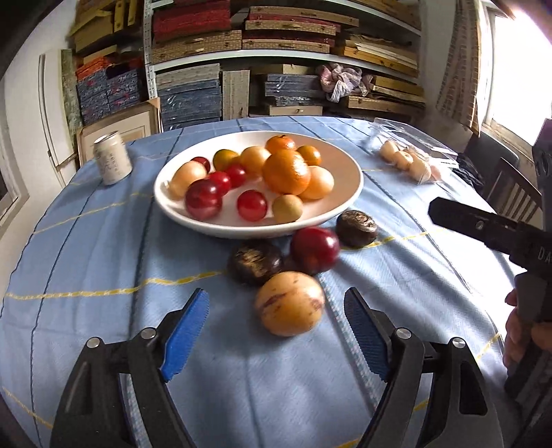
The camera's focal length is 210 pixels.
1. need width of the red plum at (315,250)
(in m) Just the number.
0.038
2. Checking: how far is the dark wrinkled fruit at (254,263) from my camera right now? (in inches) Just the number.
6.0
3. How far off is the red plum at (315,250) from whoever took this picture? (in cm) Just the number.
15.3
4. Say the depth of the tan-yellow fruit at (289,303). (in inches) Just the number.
4.7
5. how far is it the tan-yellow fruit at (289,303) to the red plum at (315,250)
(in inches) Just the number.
1.9
